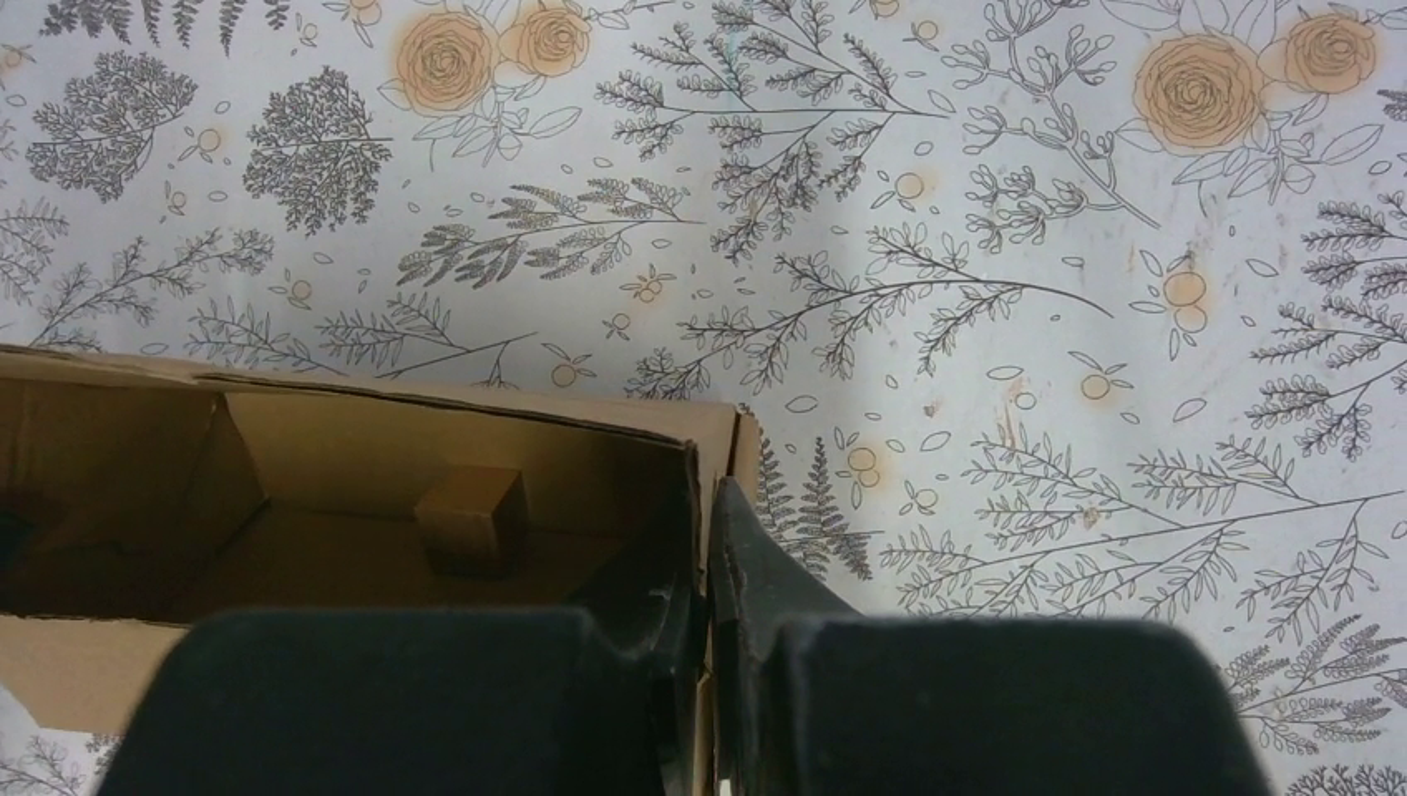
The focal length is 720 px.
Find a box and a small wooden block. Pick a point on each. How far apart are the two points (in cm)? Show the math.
Box: pixel (213, 488), depth ≈ 22.1 cm
Small wooden block: pixel (472, 509), depth ≈ 21.4 cm
Difference in the image plane ≈ 8.3 cm
Depth difference = 22.1 - 21.4 = 0.7 cm
Straight-line distance = √(difference in the image plane² + depth difference²) = √(8.3² + 0.7²) = 8.3 cm
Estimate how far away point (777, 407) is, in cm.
24.3
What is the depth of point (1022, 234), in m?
0.237
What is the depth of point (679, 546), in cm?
10.3
